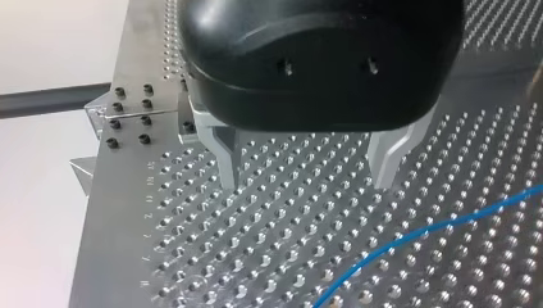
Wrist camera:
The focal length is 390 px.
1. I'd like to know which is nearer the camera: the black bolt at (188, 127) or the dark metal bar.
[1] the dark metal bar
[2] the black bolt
[2]
